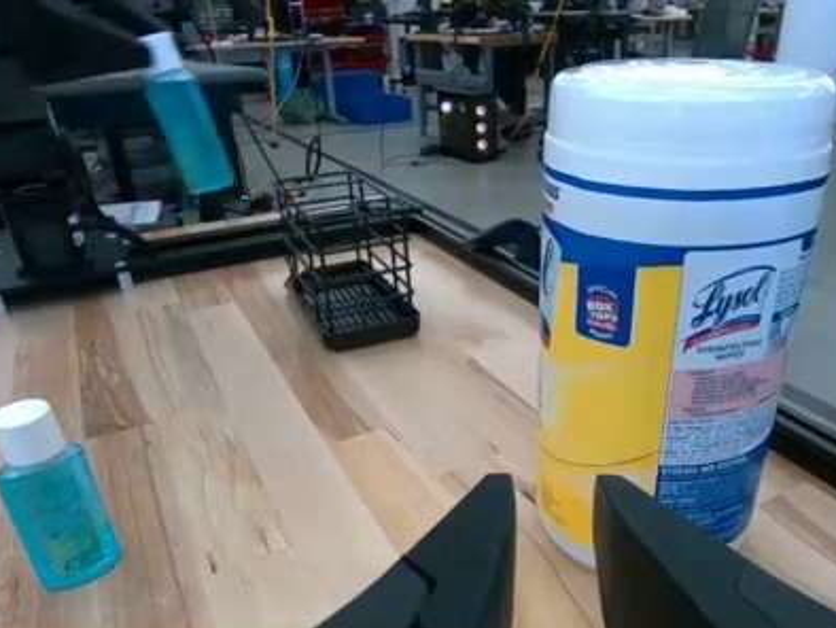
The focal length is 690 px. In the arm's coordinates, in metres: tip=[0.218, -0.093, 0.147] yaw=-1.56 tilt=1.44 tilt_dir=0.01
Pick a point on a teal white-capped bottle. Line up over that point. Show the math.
Teal white-capped bottle: at (47, 484)
Spot straight below the gripper: below the image
Gap right in the image ≈ -0.202 m
Gap up in the image ≈ 0.151 m
Image right, in the arm's axes = (cos(yaw), sin(yaw)) = (cos(-1.56), sin(-1.56)) = (0.011, -1.000)
Image up, in the arm's axes = (-sin(yaw), cos(yaw)) = (1.000, 0.011)
Move = gap right * image right + gap up * image up = -0.202 * (0.011, -1.000) + 0.151 * (1.000, 0.011) = (0.149, 0.204) m
Goal = tip + move = (0.218, -0.093) + (0.149, 0.204) = (0.367, 0.111) m
Length of the move = sqrt(0.149^2 + 0.204^2) = 0.253 m
Lined up before moving (within 0.02 m)? 0.253 >= 0.02, so no
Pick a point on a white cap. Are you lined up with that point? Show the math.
White cap: at (24, 423)
Spot straight below the gripper: below the image
Gap right in the image ≈ -0.203 m
Gap up in the image ≈ 0.152 m
Image right, in the arm's axes = (cos(yaw), sin(yaw)) = (cos(-1.56), sin(-1.56)) = (0.011, -1.000)
Image up, in the arm's axes = (-sin(yaw), cos(yaw)) = (1.000, 0.011)
Move = gap right * image right + gap up * image up = -0.203 * (0.011, -1.000) + 0.152 * (1.000, 0.011) = (0.150, 0.205) m
Goal = tip + move = (0.218, -0.093) + (0.150, 0.205) = (0.368, 0.112) m
Length of the move = sqrt(0.150^2 + 0.205^2) = 0.254 m
Lined up (within 0.02 m)? 0.254 >= 0.02, so no
